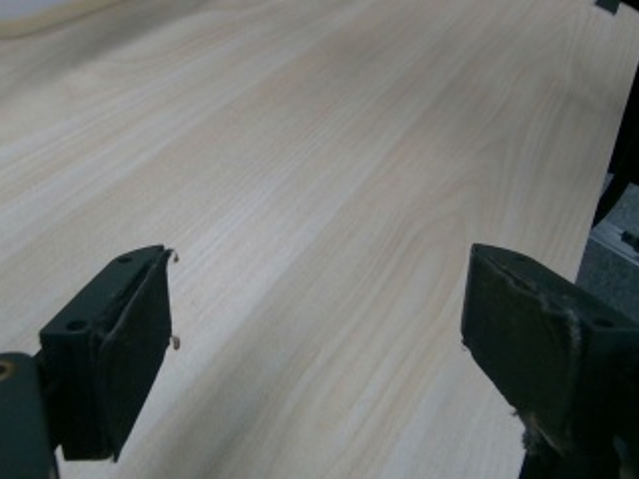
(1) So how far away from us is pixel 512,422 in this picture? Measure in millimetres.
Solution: The camera sees pixel 512,422 at a depth of 168 mm.
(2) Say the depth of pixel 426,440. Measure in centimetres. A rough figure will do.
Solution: The depth of pixel 426,440 is 15 cm.
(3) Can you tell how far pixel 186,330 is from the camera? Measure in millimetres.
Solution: Pixel 186,330 is at a depth of 151 mm.
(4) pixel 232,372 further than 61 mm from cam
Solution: Yes.
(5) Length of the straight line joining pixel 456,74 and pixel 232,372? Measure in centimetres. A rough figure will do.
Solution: distance from pixel 456,74 to pixel 232,372 is roughly 25 cm
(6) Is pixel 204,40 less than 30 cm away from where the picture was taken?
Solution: Yes.
